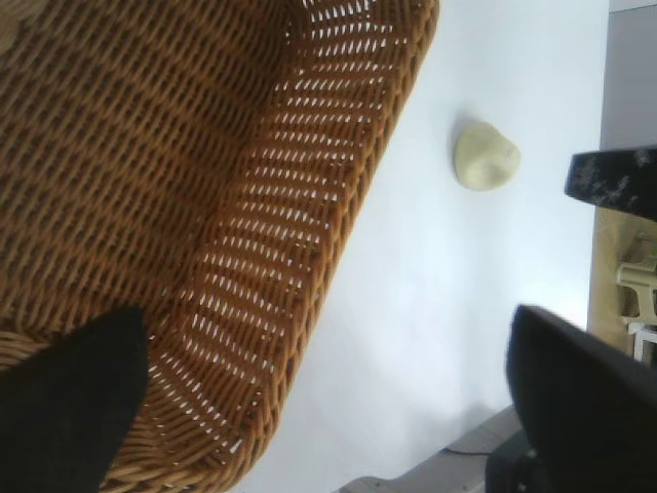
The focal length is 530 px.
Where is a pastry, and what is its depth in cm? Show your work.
Location: (485, 154)
Opposite edges: (459, 135), (506, 182)
Apparent size = √((506 − 459)² + (182 − 135)²) = 66 px
Real size ≈ 5.6 cm
Depth = focal length × real size / apparent size = 530 × 5.6 / 66 = 45.0 cm
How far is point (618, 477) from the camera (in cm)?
8.3
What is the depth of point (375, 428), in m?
0.44
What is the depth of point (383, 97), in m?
0.26
